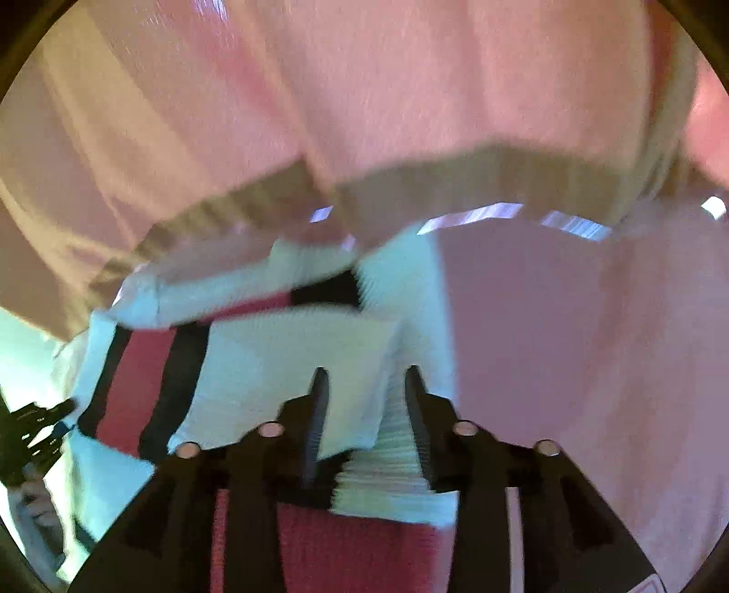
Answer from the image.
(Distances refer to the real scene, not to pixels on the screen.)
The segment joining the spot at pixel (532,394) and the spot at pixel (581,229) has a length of 14.5 cm.
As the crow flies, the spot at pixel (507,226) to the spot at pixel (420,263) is 8.0 cm.
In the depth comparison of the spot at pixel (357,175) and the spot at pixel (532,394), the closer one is the spot at pixel (532,394).
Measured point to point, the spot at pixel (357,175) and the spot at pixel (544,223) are 15.4 cm apart.
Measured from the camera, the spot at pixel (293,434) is 7.9 cm away.
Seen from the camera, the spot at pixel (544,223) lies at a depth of 18.8 cm.
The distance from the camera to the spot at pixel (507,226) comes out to 19.7 cm.
